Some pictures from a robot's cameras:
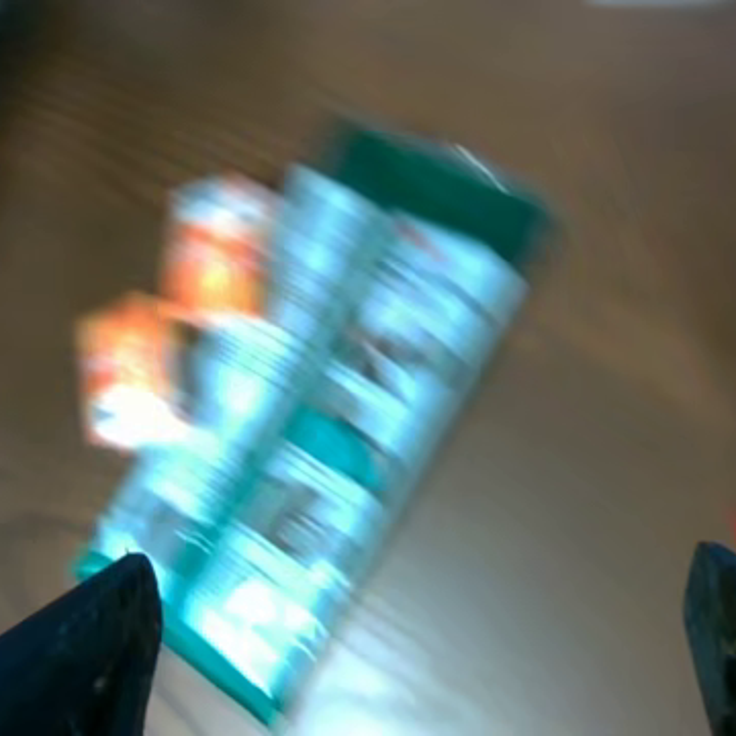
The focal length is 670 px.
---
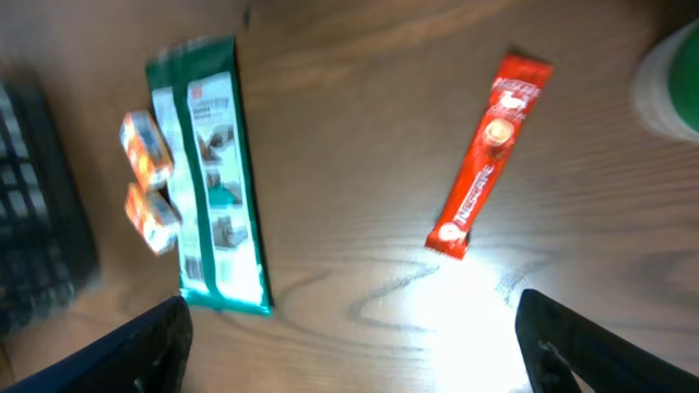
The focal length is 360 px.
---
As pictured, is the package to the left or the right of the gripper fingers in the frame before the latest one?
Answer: left
